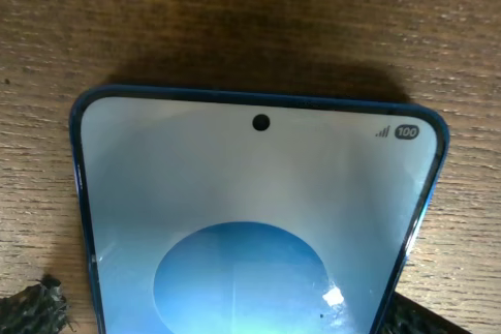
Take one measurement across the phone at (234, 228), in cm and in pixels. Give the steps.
Actual size ≈ 7.7 cm
Opposite edges: (84, 228), (417, 228)
Apparent size = 417 - 84 = 333 px
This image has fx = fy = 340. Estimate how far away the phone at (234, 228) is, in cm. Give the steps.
Depth = focal length · actual size / apparent size = 340 · 7.7 / 333 = 7.9 cm
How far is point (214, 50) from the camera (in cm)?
6.8
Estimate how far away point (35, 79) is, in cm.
7.1
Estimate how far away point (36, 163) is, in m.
0.08
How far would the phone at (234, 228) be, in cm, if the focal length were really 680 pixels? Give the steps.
Depth = focal length · actual size / apparent size = 680 · 7.7 / 333 = 15.7 cm
